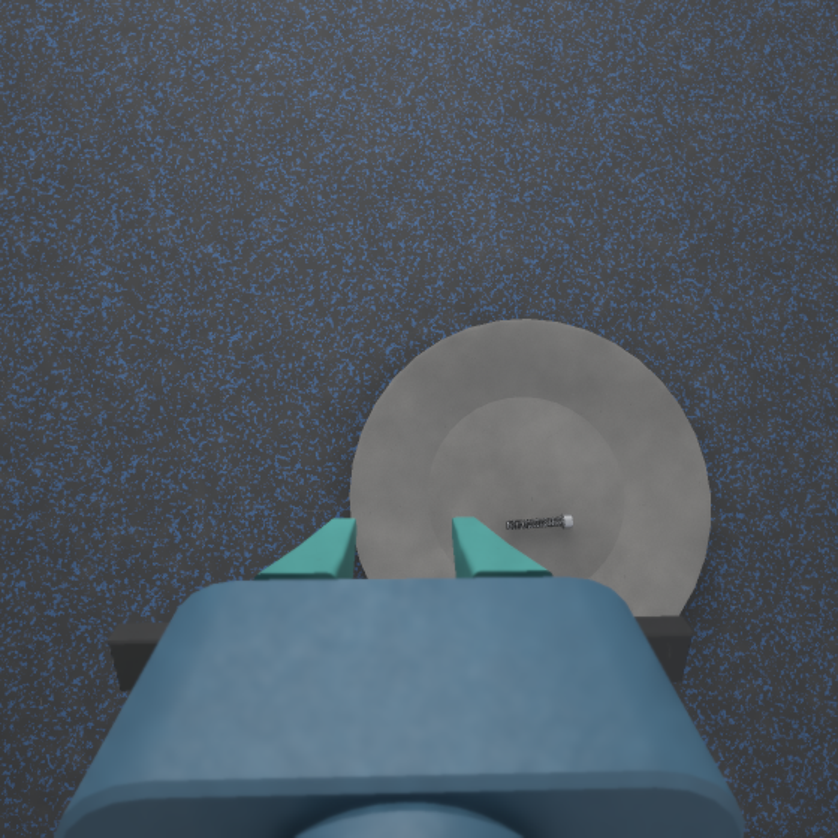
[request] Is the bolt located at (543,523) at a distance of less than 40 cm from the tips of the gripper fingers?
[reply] yes
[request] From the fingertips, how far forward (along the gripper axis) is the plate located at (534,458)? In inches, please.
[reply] roughly 6.7 in
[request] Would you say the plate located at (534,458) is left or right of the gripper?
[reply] right
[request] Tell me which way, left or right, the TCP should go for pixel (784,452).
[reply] right
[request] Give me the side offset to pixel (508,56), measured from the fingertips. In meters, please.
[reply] right: 0.078 m
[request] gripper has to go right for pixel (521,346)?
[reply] yes
